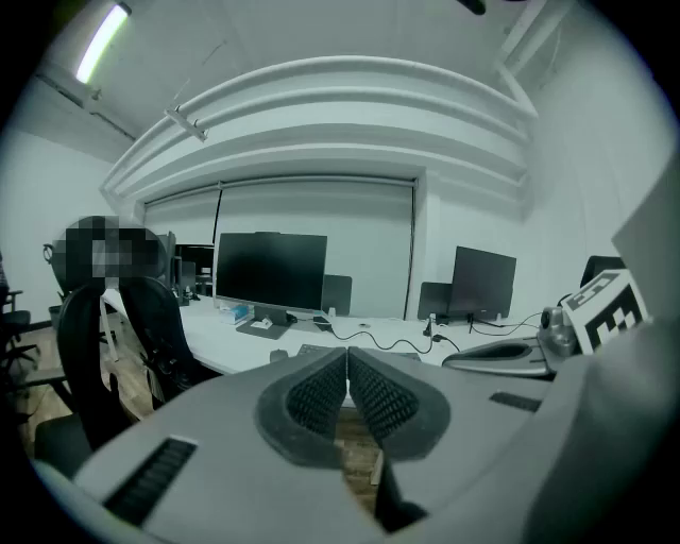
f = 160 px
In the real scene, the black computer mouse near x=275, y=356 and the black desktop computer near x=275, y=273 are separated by 33.4 cm, point to point.
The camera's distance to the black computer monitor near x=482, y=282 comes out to 76.3 cm.
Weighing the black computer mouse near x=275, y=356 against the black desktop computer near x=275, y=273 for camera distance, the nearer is the black computer mouse.
